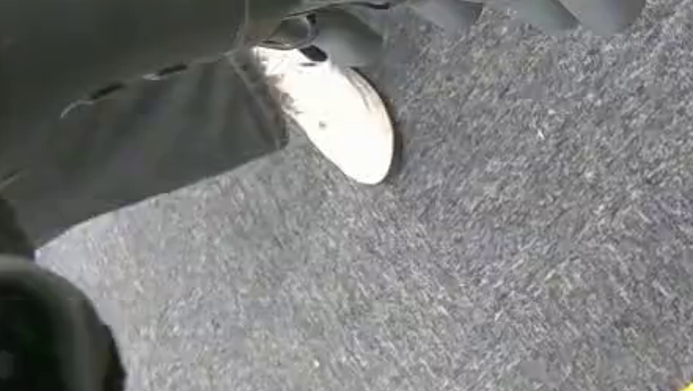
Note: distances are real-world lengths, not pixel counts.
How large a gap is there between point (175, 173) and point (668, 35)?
1.009ft

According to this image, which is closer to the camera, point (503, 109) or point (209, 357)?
point (503, 109)

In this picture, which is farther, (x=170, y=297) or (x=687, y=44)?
(x=170, y=297)

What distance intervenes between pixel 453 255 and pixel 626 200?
0.139m

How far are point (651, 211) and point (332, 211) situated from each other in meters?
0.265

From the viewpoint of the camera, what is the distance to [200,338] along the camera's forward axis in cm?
70.7

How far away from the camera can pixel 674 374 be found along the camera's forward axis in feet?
1.281

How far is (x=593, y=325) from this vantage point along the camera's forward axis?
1.400ft

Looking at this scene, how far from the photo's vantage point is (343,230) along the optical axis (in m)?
0.568

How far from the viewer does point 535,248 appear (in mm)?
453

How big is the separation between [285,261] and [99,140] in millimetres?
246

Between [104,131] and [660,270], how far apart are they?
332mm

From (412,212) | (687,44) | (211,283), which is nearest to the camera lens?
(687,44)

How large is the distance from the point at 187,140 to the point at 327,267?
0.635 ft

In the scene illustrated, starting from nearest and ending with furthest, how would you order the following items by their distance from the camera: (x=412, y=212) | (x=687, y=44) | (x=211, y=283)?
(x=687, y=44), (x=412, y=212), (x=211, y=283)

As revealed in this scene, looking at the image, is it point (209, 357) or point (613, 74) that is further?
point (209, 357)

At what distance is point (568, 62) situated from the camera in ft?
1.405

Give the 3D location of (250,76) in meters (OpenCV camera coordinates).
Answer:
(-0.058, -0.075, 0.461)

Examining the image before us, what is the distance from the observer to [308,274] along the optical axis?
1.965ft

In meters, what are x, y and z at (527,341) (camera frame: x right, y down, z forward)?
(0.128, 0.103, 0.461)

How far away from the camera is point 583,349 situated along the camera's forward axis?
43.2 centimetres

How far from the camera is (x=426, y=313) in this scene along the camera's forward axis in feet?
1.703

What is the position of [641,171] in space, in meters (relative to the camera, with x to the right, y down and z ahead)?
(0.183, -0.016, 0.400)
